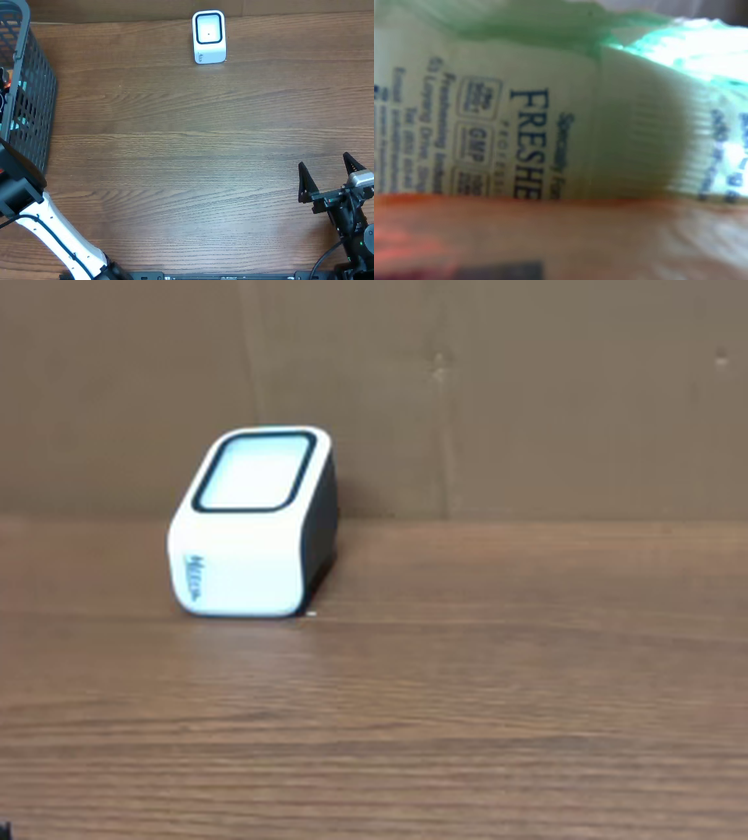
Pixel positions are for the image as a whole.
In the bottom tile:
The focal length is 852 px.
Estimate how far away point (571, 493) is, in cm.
61.9
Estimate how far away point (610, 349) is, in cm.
56.8
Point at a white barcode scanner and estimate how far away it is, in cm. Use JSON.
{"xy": [255, 519], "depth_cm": 52.5}
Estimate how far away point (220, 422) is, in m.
0.673
